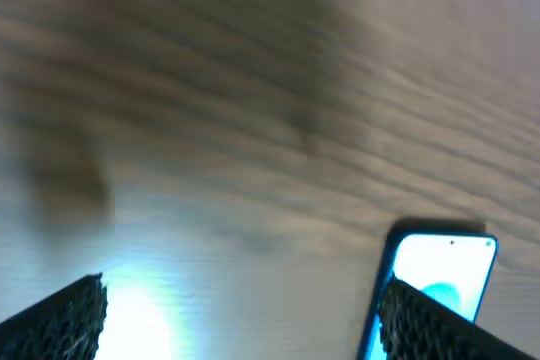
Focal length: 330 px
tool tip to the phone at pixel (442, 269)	127 millimeters.
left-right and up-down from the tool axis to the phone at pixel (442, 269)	Right: 103 millimeters and down: 43 millimeters.
